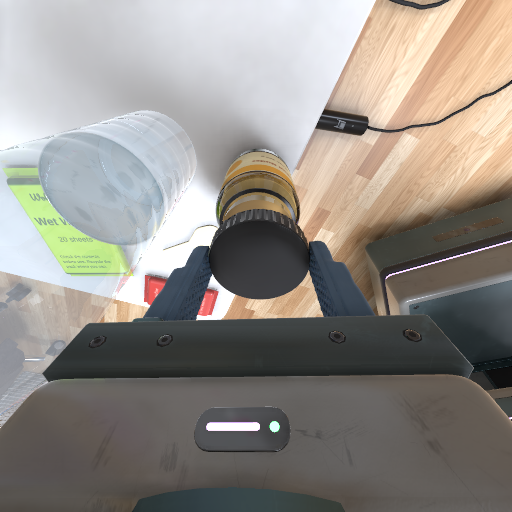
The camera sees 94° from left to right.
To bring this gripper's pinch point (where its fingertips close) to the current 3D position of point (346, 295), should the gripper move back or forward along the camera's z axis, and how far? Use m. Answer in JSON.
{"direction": "back", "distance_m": 0.060}

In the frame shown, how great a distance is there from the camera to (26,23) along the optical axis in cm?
21.1

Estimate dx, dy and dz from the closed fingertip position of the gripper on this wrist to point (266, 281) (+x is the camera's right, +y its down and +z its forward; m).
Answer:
(0.005, 0.017, 0.000)

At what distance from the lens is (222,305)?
0.43 m

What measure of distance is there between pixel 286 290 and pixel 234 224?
0.06 meters

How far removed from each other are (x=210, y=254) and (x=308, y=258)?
0.06 metres

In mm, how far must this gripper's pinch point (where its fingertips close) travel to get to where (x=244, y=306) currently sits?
755

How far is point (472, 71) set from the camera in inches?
18.47

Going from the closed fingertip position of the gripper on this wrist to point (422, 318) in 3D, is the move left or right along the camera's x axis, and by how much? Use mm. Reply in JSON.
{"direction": "right", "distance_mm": 48}

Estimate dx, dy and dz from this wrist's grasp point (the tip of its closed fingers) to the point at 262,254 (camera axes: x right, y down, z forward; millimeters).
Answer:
(2, -1, -14)

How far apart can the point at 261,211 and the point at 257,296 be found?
63mm

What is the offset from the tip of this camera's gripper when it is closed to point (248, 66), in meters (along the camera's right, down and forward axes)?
(-0.009, -0.180, 0.063)

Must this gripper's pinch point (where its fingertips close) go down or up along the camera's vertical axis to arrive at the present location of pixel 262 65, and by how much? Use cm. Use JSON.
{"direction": "up", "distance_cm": 18.0}

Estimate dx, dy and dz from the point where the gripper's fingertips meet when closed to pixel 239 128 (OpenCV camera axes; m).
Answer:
(-0.020, -0.138, 0.095)

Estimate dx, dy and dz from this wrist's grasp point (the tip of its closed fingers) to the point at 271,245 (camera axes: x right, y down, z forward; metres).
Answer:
(0.007, -0.007, -0.018)

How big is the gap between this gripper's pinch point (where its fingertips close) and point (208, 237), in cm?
19.0

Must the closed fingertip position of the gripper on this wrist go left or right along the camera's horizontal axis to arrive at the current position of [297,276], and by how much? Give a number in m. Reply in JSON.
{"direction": "right", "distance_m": 0.026}

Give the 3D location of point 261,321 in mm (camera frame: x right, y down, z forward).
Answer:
(2, 21, 76)

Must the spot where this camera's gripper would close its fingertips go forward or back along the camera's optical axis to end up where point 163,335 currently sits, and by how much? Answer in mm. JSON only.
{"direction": "back", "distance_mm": 91}

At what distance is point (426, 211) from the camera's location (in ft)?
2.13
